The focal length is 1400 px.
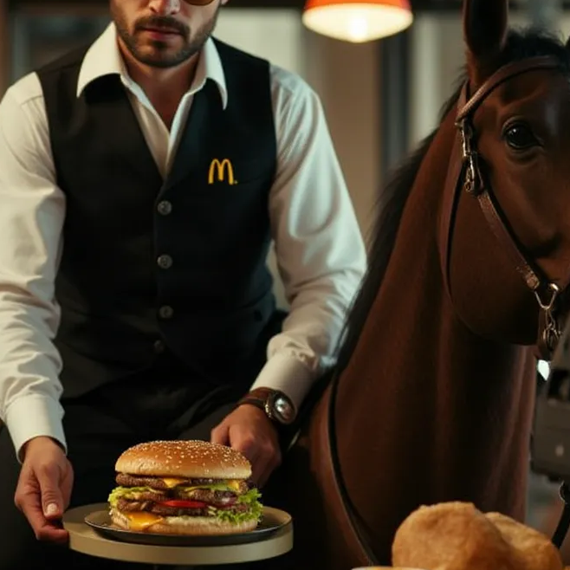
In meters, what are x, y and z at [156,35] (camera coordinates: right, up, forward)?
(-0.22, 0.43, 2.41)

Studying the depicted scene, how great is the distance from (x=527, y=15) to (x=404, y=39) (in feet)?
3.13

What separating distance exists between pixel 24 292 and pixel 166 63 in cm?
48

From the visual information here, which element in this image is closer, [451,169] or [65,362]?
[451,169]

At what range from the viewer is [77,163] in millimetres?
2552

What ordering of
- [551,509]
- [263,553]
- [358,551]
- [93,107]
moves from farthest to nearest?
1. [551,509]
2. [93,107]
3. [358,551]
4. [263,553]

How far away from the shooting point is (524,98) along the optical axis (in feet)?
6.67

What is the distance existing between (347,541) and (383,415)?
207 mm

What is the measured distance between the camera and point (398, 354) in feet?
7.31

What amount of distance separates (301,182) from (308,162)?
46mm

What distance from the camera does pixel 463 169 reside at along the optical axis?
2127mm

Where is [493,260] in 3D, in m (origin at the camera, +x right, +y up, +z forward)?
(0.30, 0.04, 2.04)

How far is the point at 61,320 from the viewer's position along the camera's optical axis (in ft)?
8.86

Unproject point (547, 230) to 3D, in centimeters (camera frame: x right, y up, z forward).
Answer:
(37, 8, 193)

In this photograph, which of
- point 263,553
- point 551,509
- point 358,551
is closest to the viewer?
point 263,553

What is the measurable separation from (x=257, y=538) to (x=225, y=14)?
9.61 meters

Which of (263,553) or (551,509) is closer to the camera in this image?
(263,553)

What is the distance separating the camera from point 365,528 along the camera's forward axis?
85.0 inches

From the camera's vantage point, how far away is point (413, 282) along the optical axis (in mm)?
2261

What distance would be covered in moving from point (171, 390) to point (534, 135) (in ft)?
2.99

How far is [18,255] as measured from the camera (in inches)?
97.8

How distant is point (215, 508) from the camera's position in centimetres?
197
